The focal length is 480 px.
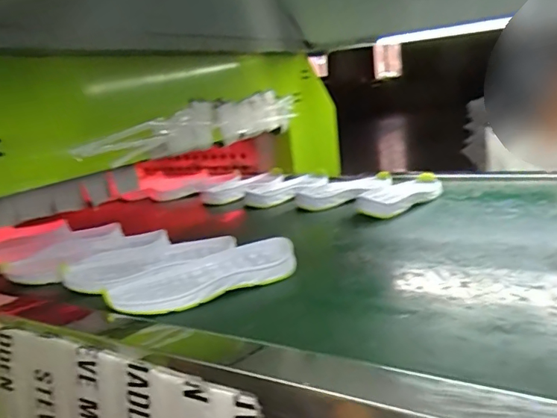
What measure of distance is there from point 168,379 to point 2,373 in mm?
232

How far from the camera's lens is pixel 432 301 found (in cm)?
45.3

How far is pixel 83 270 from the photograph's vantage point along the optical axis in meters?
0.606

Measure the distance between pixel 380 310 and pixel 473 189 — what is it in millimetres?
464

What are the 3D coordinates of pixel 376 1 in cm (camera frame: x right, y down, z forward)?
(21.9, -46.2, 106.6)

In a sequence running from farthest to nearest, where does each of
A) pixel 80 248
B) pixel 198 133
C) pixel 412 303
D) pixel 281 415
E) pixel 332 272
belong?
pixel 198 133 > pixel 80 248 > pixel 332 272 > pixel 412 303 > pixel 281 415

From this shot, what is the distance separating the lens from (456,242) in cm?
59.7

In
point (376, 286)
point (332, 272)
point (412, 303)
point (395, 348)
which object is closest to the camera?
point (395, 348)

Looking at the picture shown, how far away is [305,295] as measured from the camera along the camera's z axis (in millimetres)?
505

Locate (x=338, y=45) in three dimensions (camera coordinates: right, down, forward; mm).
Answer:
(146, -397, 1162)

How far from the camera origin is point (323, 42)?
115.3 centimetres

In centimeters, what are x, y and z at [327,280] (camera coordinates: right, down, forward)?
(5.5, 7.9, 53.2)

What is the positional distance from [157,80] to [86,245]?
2.485 feet

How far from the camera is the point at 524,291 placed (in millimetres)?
445

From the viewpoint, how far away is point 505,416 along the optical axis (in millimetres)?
278

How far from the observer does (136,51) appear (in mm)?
684

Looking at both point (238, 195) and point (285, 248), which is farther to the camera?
point (238, 195)

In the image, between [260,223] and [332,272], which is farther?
[260,223]

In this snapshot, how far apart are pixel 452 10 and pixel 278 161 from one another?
54.9cm

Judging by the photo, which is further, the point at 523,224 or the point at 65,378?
the point at 523,224

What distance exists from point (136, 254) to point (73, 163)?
141 mm

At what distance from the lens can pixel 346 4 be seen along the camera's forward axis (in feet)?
3.495

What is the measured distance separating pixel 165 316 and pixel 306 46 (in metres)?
0.854
